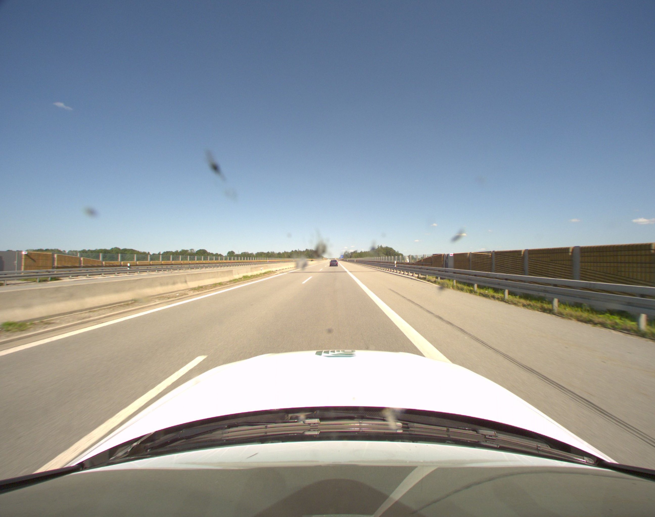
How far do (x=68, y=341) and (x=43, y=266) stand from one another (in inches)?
870

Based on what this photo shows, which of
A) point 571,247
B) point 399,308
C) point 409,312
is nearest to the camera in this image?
point 409,312

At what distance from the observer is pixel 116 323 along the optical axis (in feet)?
20.3

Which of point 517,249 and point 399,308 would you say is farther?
point 517,249

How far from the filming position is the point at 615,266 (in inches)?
262

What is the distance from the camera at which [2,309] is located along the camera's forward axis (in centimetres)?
563

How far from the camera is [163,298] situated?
10.0 m

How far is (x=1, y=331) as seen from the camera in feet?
17.1

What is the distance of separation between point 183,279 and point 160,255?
78.8ft

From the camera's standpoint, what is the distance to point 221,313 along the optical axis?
23.2 feet

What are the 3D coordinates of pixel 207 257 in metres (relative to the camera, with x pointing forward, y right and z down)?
(43.54, -22.13, 0.00)

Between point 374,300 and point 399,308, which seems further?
point 374,300

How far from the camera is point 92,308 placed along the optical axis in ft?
24.7

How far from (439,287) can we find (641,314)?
7.24 meters

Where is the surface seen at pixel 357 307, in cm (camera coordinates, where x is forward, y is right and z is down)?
(779, 81, 158)

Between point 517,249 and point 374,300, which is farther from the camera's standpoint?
point 517,249

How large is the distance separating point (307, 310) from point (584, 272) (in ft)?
27.8

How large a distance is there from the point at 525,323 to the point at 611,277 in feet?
11.8

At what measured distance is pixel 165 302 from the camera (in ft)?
31.0

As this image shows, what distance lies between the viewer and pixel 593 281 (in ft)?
23.7

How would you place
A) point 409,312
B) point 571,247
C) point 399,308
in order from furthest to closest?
point 571,247 → point 399,308 → point 409,312

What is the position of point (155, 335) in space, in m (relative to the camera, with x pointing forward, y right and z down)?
(5.06, -3.64, 1.61)

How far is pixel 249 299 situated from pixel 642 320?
10.8m
